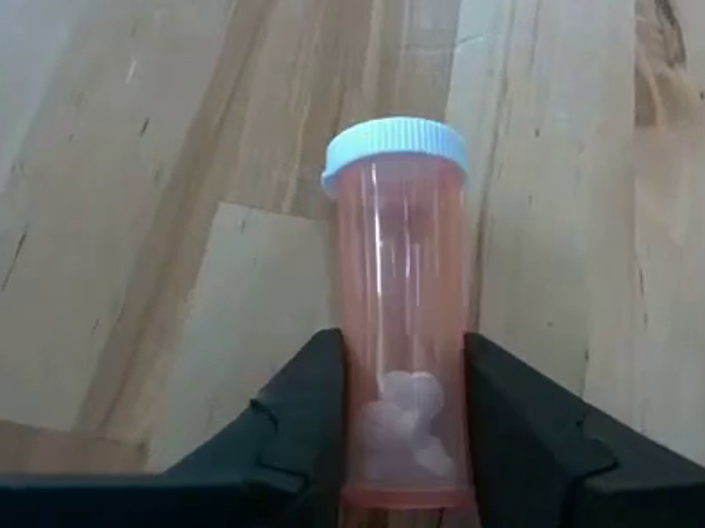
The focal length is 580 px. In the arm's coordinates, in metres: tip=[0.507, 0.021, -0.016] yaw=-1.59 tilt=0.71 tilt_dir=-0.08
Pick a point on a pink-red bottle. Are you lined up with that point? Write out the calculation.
Pink-red bottle: pixel (398, 256)
Where the gripper would land, going straight down: (411, 361)
Offset right in the picture ≈ -0.004 m
Offset up in the picture ≈ 0.012 m
Picture right, in the arm's axes = (cos(yaw), sin(yaw)) = (cos(-1.59), sin(-1.59)) = (-0.019, -1.000)
Picture up, in the arm's axes = (-sin(yaw), cos(yaw)) = (1.000, -0.019)
Move = offset right × picture right + offset up × picture up = -0.004 × (-0.019, -1.000) + 0.012 × (1.000, -0.019) = (0.012, 0.004) m
Goal = tip + move = (0.507, 0.021) + (0.012, 0.004) = (0.519, 0.025) m
Length of the move = √(0.012² + 0.004²) = 0.013 m
Lined up (within 0.02 m)? 0.013 < 0.02, so yes
